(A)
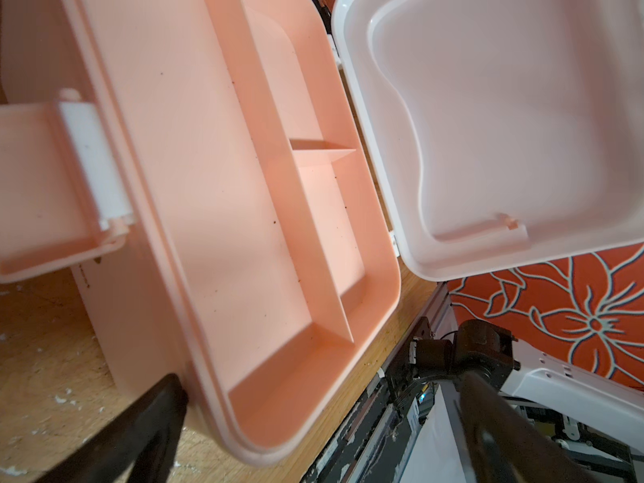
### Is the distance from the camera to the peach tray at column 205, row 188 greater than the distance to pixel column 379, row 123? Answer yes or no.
No

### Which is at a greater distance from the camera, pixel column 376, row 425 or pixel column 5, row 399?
Pixel column 376, row 425

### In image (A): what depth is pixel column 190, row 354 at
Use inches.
Roughly 3.3 inches

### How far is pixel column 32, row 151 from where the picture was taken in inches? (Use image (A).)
Roughly 3.1 inches

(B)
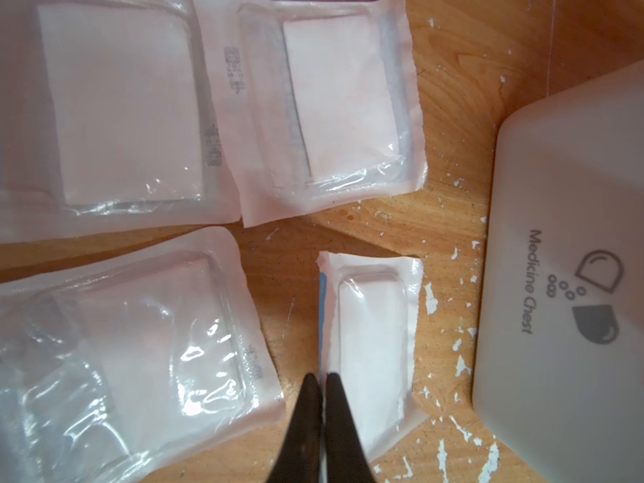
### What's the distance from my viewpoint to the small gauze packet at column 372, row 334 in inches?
Roughly 5.9 inches

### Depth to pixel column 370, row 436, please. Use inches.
Roughly 6.3 inches

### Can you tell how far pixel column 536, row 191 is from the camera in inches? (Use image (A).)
Roughly 8.3 inches

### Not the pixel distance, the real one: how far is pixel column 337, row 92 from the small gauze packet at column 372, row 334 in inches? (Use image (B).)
Roughly 4.8 inches

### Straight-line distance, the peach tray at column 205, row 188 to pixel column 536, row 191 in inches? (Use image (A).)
Roughly 9.4 inches

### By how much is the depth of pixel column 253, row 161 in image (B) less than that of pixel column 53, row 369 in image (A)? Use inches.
0.9 inches

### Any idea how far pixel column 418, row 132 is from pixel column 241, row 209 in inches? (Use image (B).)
Roughly 4.0 inches

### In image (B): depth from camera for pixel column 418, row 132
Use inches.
Roughly 5.7 inches

